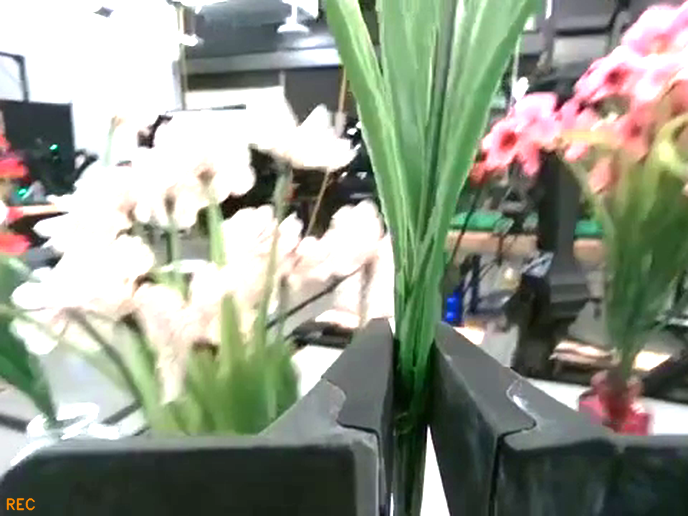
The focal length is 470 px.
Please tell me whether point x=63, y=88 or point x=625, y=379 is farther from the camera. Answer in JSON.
{"result": "point x=63, y=88"}
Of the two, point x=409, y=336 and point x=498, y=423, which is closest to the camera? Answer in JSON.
{"result": "point x=498, y=423"}
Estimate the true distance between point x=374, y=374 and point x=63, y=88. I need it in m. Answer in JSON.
{"result_m": 5.057}
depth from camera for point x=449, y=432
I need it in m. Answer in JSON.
{"result_m": 0.078}
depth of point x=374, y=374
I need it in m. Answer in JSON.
{"result_m": 0.076}
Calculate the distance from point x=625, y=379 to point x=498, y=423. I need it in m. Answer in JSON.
{"result_m": 0.337}
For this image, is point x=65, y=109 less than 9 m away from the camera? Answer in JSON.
{"result": true}
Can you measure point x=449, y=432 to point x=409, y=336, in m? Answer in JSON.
{"result_m": 0.021}
